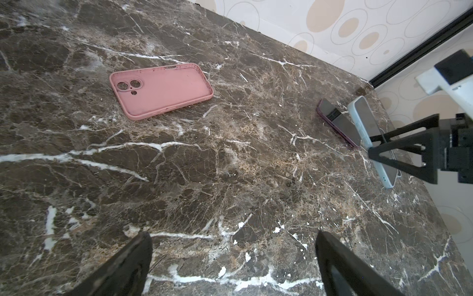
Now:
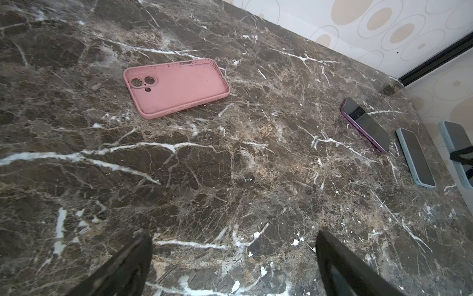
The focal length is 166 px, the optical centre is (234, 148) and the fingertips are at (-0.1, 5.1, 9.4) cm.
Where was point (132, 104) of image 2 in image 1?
[118, 106]
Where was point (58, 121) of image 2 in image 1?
[44, 124]
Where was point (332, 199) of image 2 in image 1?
[310, 190]
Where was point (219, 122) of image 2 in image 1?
[204, 123]
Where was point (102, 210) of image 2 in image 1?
[92, 207]
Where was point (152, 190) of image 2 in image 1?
[140, 187]
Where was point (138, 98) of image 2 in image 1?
[124, 100]
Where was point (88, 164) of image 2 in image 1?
[77, 164]
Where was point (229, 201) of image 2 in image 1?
[215, 195]
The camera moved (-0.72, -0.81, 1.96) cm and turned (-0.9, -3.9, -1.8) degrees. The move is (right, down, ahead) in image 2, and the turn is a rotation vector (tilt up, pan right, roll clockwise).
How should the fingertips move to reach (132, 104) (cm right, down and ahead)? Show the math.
Match in image 1: (118, 106)
Lens distortion: small
Without the rotation = (118, 106) rotated by (0.9, 3.9, 1.8) degrees = (135, 102)
Shift in x = 135 - 132 = 3 px, too small to triangulate
Depth ~ 22.6 cm
Right of the camera ~ -14.0 cm
Down from the camera ~ -5.6 cm
From the fingertips = (right, down, depth) - fingertips = (-14.0, -5.6, 22.6) - (-0.1, 5.1, 9.4) = (-13.9, -10.7, 13.2) cm
Between the fingers? no
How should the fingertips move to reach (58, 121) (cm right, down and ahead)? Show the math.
Match in image 1: (44, 124)
Lens distortion: small
Without the rotation = (44, 124) rotated by (0.9, 3.9, 1.8) degrees = (69, 118)
Shift in x = 69 - 58 = 11 px
Pixels from centre = 69 - 234 = -165 px
Depth = (focal length * move right - pixels from centre * move ahead) / shift = (166 * (-0.72) - (-165) * 1.96) / 11 = (-119.52 - (-323.4)) / 11 = 203.88 / 11 = 18.5 cm
Right of the camera ~ -19.7 cm
Down from the camera ~ -2.7 cm
From the fingertips = (right, down, depth) - fingertips = (-19.7, -2.7, 18.5) - (-0.1, 5.1, 9.4) = (-19.6, -7.8, 9.1) cm
Between the fingers? no
